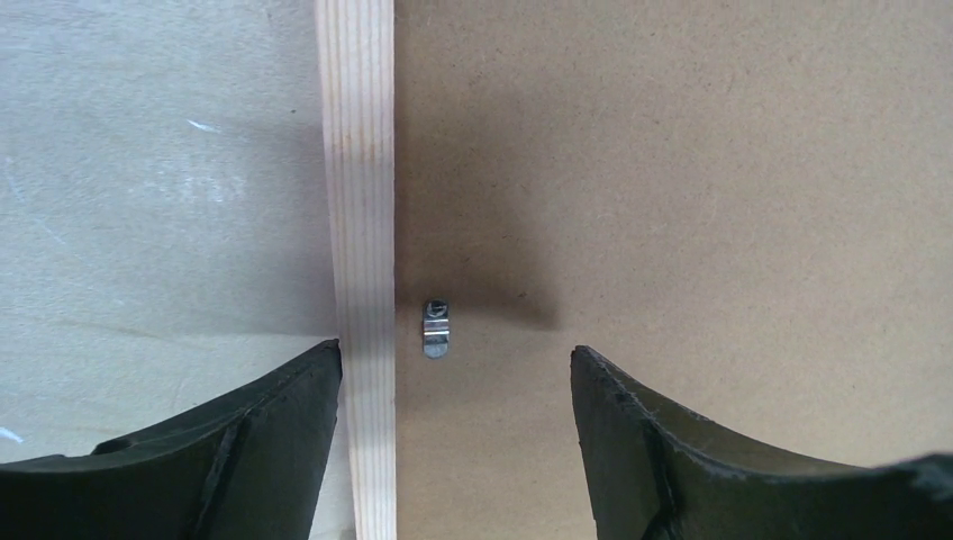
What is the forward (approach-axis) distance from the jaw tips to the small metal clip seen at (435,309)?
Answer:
Around 0.7 inches
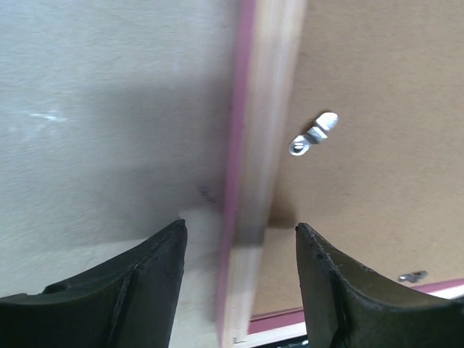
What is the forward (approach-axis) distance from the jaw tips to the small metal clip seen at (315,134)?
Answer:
Around 1.1 inches
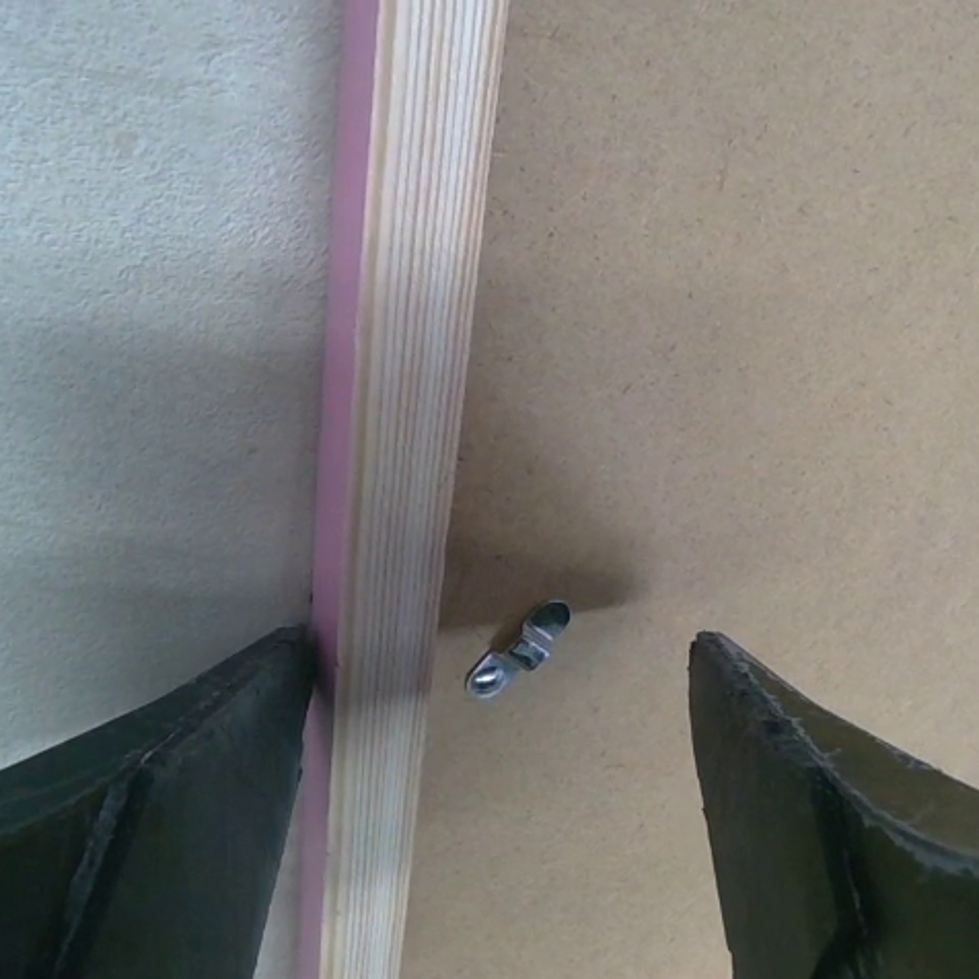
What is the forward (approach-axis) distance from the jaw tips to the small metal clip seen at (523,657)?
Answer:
Around 0.2 inches
